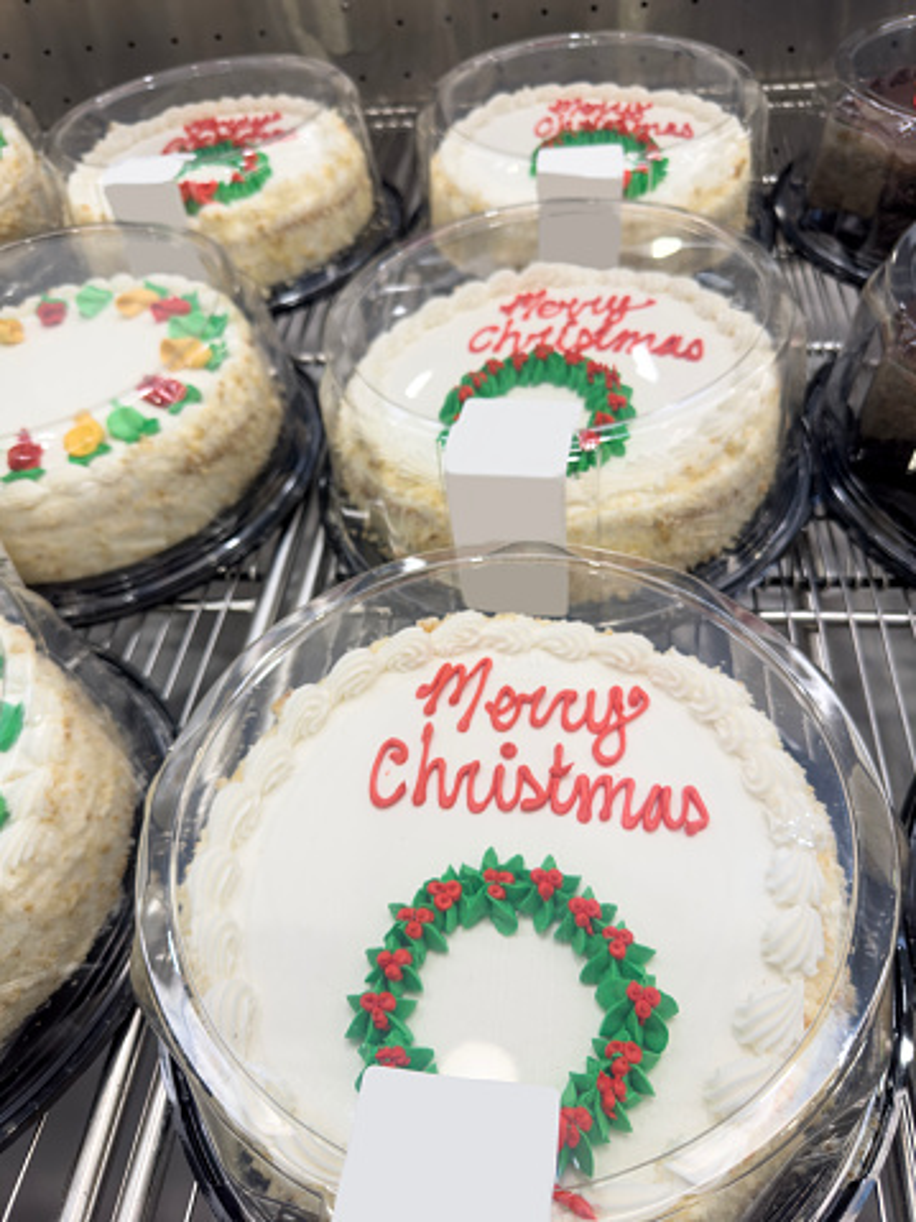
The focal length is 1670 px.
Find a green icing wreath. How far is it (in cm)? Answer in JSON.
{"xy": [570, 927], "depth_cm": 61.5}
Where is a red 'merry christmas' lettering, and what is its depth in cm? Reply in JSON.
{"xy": [516, 774], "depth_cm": 66.9}
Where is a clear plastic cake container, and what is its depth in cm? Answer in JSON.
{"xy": [644, 345], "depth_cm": 82.2}
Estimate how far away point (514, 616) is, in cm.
72.3
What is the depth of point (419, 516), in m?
0.769
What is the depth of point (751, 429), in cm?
76.9
